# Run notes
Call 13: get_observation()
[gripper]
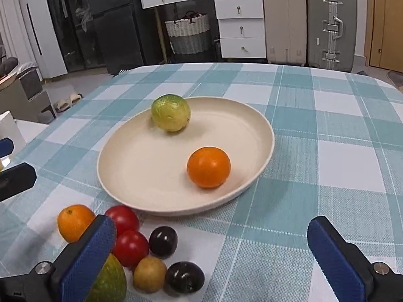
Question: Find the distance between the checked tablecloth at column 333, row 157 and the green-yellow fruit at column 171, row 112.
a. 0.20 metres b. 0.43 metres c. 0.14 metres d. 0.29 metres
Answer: a.

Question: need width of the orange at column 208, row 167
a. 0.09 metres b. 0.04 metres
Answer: b.

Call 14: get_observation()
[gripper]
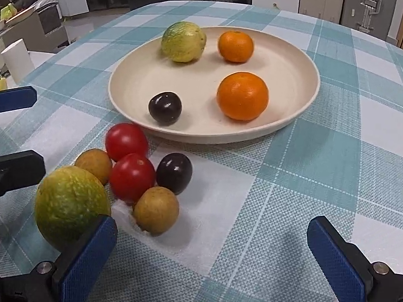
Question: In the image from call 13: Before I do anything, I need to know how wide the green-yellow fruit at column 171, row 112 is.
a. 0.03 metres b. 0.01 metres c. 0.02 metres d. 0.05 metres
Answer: d.

